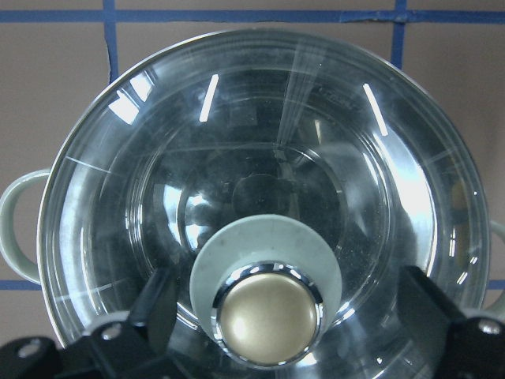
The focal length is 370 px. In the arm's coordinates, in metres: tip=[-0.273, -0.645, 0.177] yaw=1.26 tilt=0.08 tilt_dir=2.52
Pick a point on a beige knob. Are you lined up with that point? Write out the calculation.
Beige knob: pixel (269, 315)
Where the gripper would land: (285, 277)
Gap right in the picture ≈ -0.007 m
Gap up in the picture ≈ -0.007 m
Picture right, in the arm's axes = (cos(yaw), sin(yaw)) = (cos(1.26), sin(1.26)) = (0.306, 0.952)
Picture up, in the arm's axes = (-sin(yaw), cos(yaw)) = (-0.952, 0.306)
Move = gap right × picture right + gap up × picture up = -0.007 × (0.306, 0.952) + (-0.007) × (-0.952, 0.306) = (0.005, -0.009) m
Goal = tip + move = (-0.273, -0.645) + (0.005, -0.009) = (-0.268, -0.654) m
Distance to move = √(0.005² + (-0.009)²) = 0.010 m
Lined up (within 0.02 m)? 0.010 < 0.02, so yes
